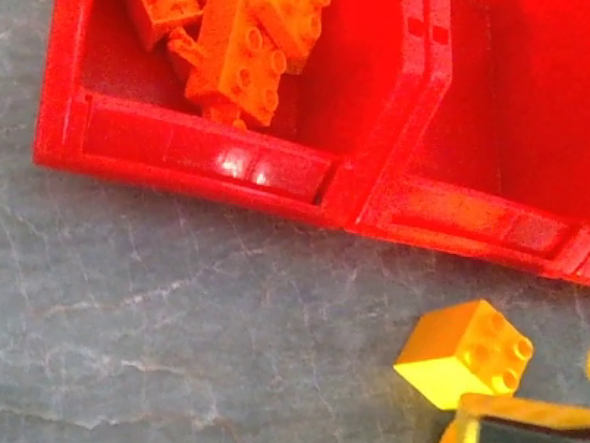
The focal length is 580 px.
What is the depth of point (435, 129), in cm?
29.6
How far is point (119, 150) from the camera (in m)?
0.195
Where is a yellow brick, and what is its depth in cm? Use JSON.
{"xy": [463, 349], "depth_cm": 22.6}
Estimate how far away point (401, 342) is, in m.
0.262
